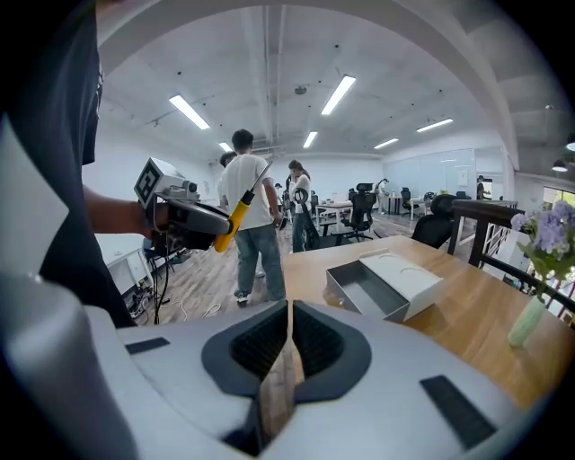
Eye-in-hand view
From the lens, the surface at [268, 150] is about fifteen feet away.
Between the surface at [300, 203] and the surface at [409, 201], the nearer to the camera turns out to be the surface at [300, 203].
The depth offset of the surface at [350, 149] relative to the surface at [282, 113] is six feet.
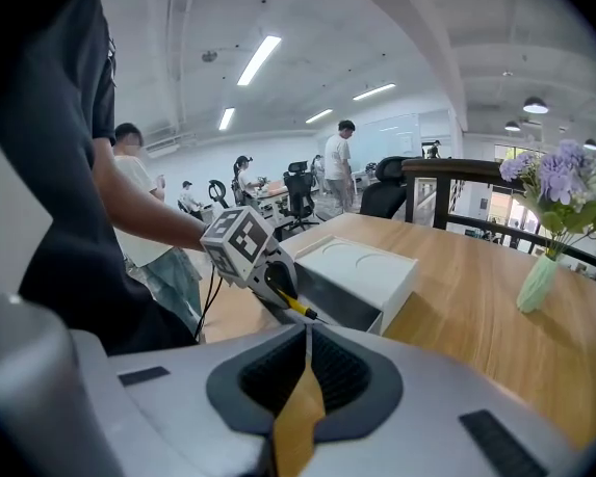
From the lens, the surface at [181, 299] is about three feet away.
Between the surface at [436, 267] and the surface at [405, 152], the nearer to the camera turns out to be the surface at [436, 267].
The depth offset of the surface at [376, 197] relative to the surface at [380, 306] is two feet.
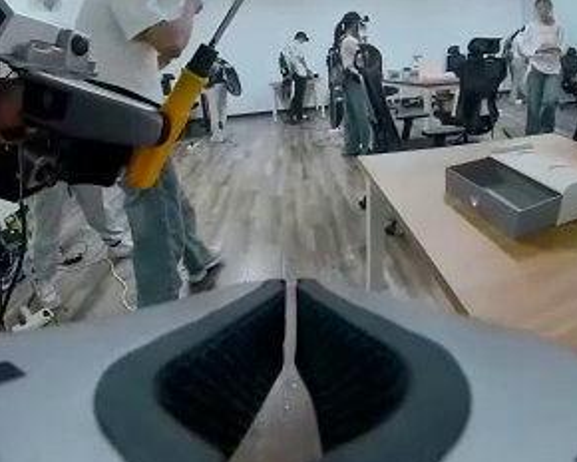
From the lens, the surface at [110, 249] is about six feet away.
Between the surface at [293, 14] and the surface at [18, 124], the nearer to the camera turns out to be the surface at [18, 124].
The depth offset of the surface at [321, 114] relative to the surface at [510, 241] is fourteen feet.
